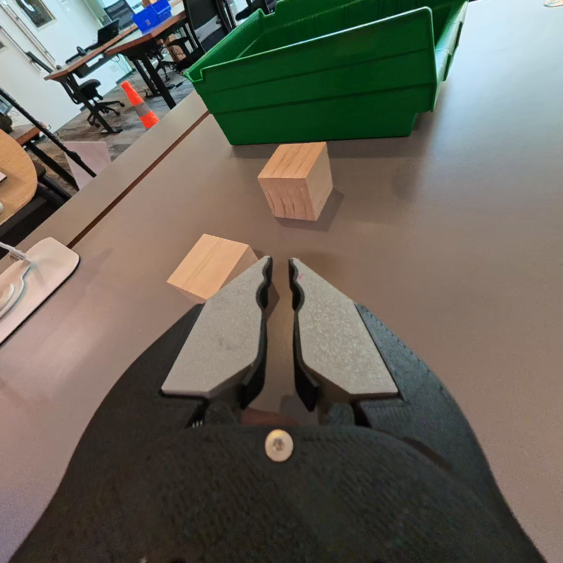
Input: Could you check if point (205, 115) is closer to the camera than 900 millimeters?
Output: yep
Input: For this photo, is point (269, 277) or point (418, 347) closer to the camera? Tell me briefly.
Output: Point (269, 277) is nearer.
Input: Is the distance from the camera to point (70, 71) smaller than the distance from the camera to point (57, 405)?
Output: nope
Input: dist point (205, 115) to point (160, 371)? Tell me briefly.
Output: Around 590 millimeters.
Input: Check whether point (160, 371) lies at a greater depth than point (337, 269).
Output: nope
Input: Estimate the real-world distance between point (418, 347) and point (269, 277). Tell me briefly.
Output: Looks like 108 millimeters.
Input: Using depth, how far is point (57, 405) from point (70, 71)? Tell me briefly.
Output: Around 4227 millimeters, point to point.
